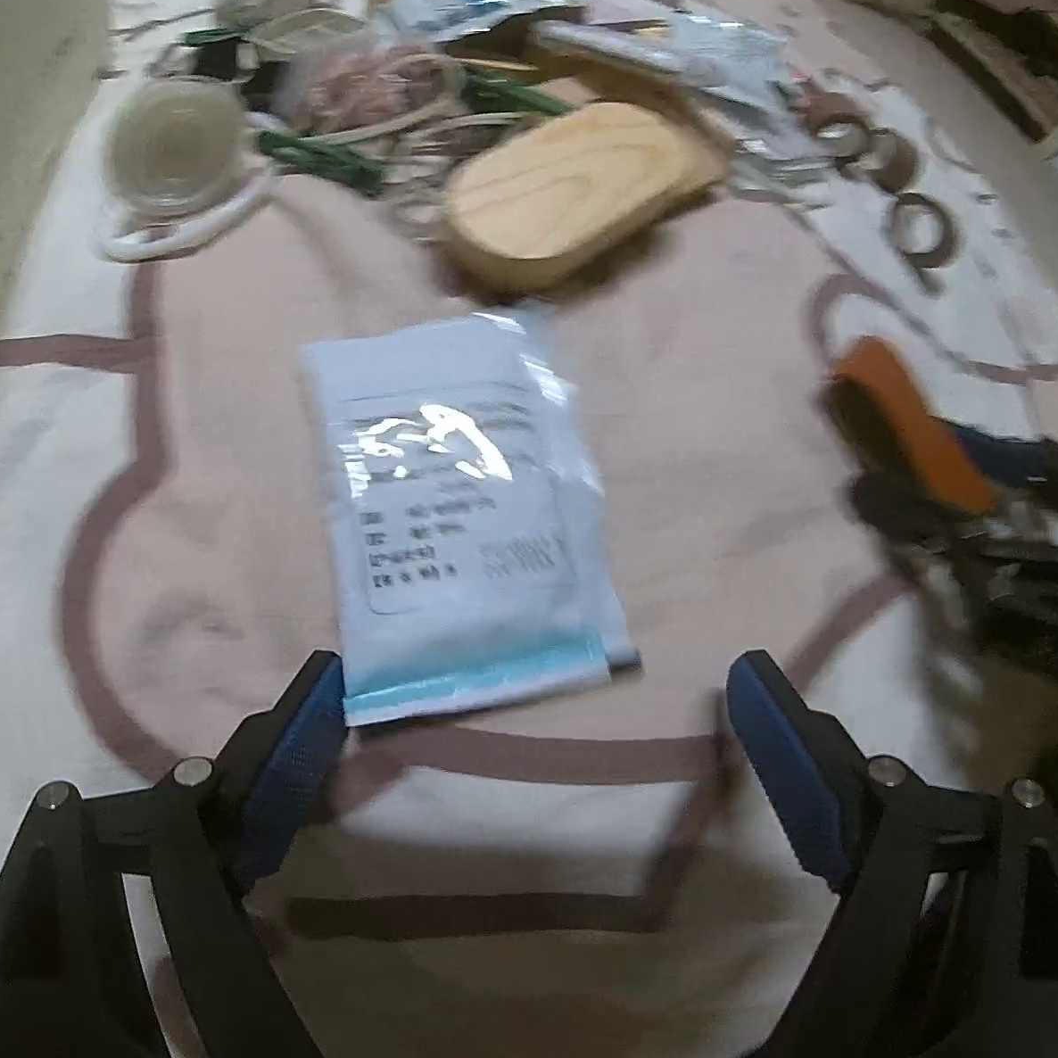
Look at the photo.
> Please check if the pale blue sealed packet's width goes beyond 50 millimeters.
yep
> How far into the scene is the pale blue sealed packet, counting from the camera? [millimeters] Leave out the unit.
130
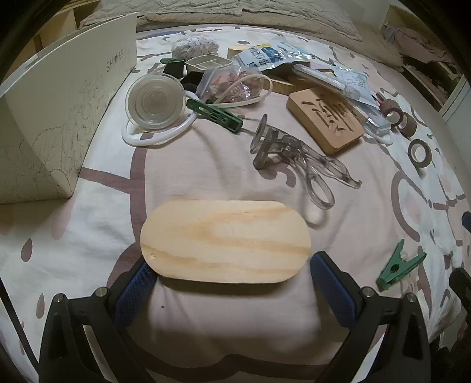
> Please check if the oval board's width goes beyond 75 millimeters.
nope
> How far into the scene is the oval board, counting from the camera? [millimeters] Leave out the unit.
84
